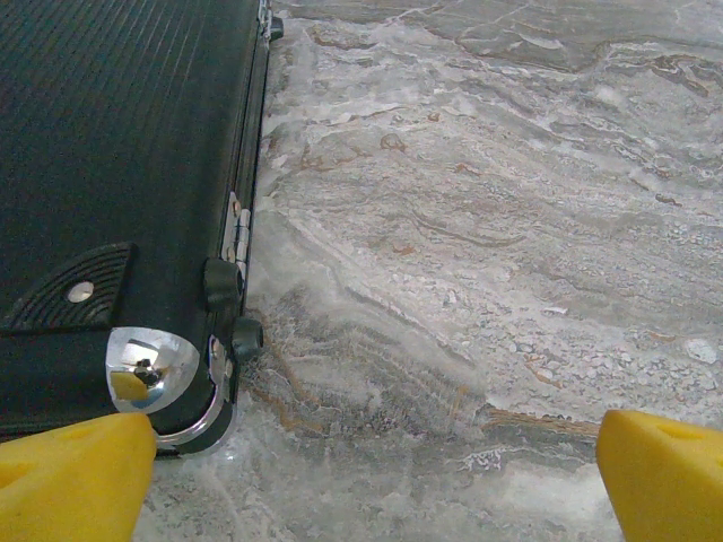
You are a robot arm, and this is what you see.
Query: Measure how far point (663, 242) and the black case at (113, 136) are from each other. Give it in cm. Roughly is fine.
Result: Roughly 22 centimeters
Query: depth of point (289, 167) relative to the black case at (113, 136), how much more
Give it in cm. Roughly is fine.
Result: Roughly 9 centimeters
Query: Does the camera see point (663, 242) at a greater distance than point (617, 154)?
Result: Nope
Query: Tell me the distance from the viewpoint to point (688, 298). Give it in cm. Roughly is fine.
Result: Roughly 18 centimeters
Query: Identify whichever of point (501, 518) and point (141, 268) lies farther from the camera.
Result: Point (501, 518)
